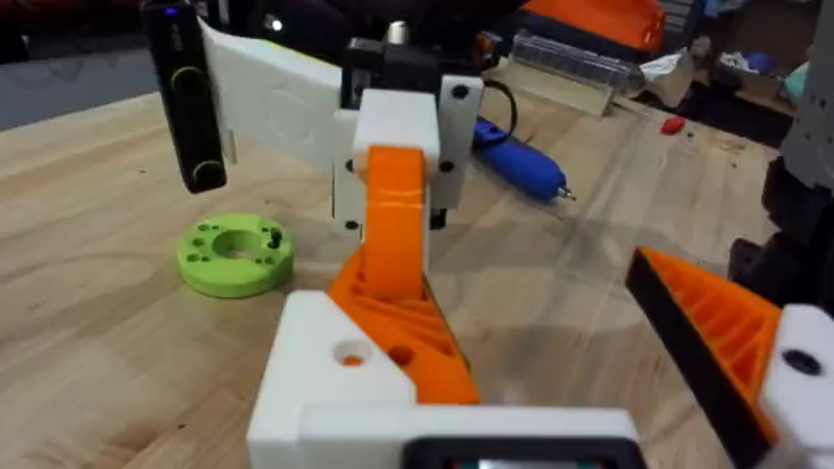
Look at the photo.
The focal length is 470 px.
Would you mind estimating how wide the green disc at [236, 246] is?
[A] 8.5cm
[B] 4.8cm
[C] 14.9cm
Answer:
A
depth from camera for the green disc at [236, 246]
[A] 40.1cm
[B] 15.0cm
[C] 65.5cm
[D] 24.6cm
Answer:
A
